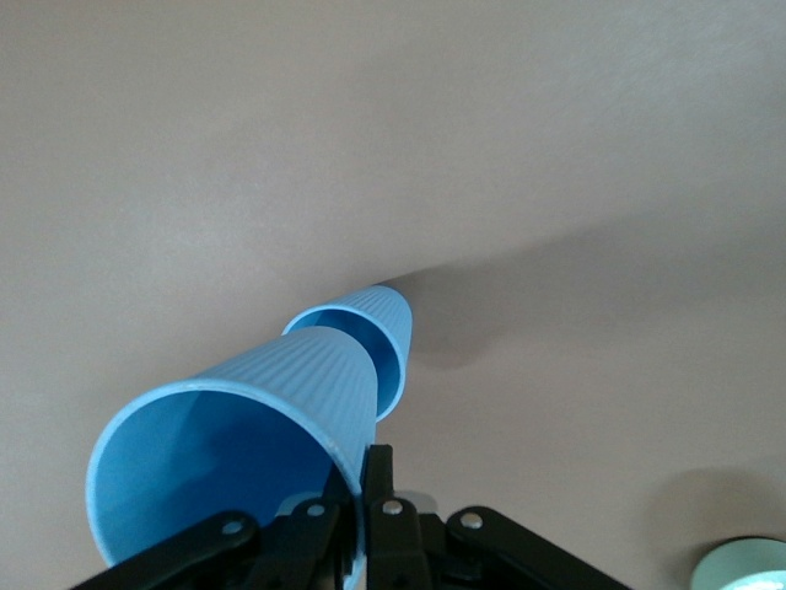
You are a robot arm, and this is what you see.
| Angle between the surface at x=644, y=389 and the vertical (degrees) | 90 |
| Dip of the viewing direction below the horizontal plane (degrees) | 71 |
